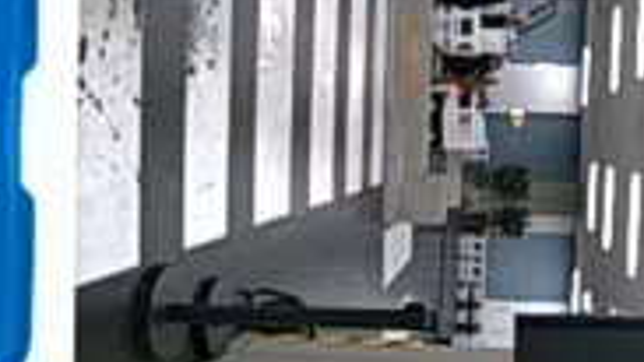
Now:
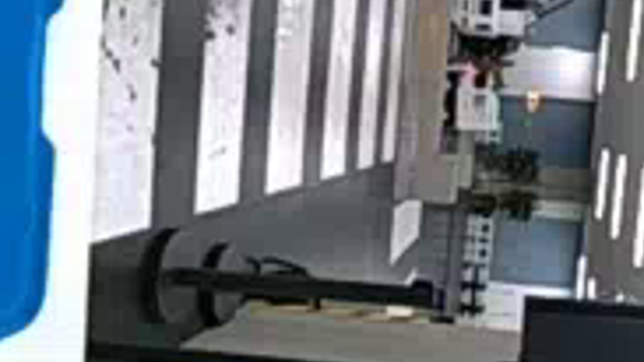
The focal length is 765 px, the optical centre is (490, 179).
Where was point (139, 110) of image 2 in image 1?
[122, 149]
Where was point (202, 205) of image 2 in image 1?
[190, 240]
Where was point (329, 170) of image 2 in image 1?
[317, 198]
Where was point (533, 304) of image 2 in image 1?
[524, 321]
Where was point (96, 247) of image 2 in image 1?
[83, 289]
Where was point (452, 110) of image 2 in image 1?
[438, 131]
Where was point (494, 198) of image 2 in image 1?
[485, 216]
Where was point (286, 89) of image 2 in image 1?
[270, 119]
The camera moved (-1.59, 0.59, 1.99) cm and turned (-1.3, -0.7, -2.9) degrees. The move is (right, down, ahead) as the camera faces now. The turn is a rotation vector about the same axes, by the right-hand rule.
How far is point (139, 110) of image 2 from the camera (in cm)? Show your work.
Same point in image 1: (122, 149)
Lens distortion: small
Without the rotation = (122, 149) rotated by (1.3, 0.7, 2.9) degrees = (135, 114)
Shift in x = 135 - 139 = -4 px, too small to triangulate
Estimated depth ≈ 222.5 cm
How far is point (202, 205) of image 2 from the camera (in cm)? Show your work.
Same point in image 1: (190, 240)
Lens distortion: small
Without the rotation = (190, 240) rotated by (1.3, 0.7, 2.9) degrees = (199, 207)
Shift in x = 199 - 202 = -3 px, too small to triangulate
Estimated depth ≈ 274.9 cm
